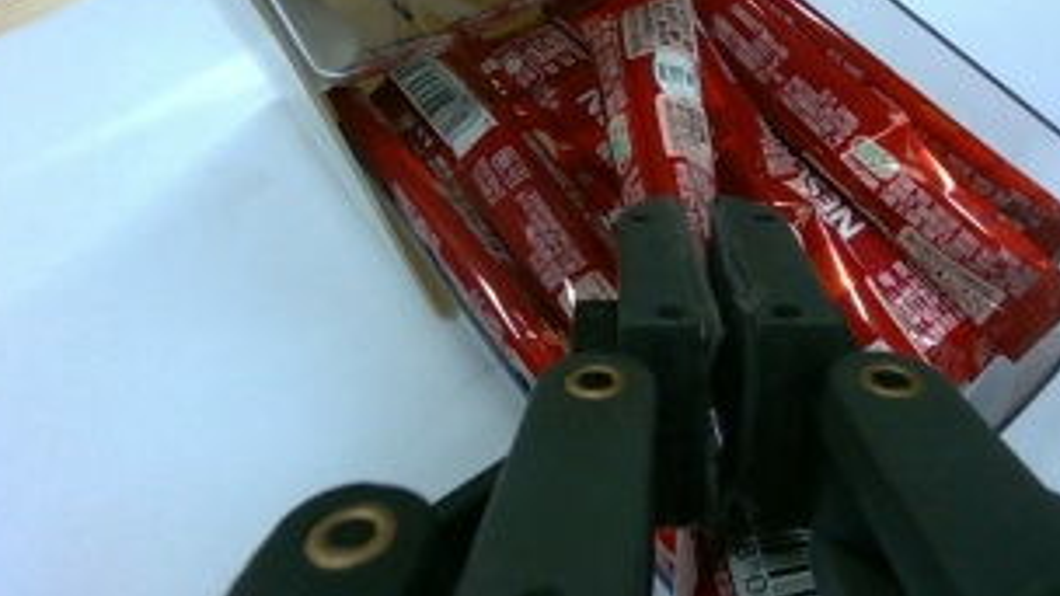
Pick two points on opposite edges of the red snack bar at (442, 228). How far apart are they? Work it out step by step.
Actual size ≈ 1.2 cm
Endpoints: (424, 242), (470, 209)
Apparent size = √((470 − 424)² + (242 − 209)²) = 57 px
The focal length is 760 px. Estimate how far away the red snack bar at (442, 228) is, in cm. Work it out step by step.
Distance = focal length × actual size / apparent size = 760 × 1.2 / 57 = 16.0 cm
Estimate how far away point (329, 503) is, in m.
0.060
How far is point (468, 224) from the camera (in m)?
0.161
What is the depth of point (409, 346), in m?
0.224
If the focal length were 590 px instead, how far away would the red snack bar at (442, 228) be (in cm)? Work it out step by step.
Distance = focal length × actual size / apparent size = 590 × 1.2 / 57 = 12.4 cm
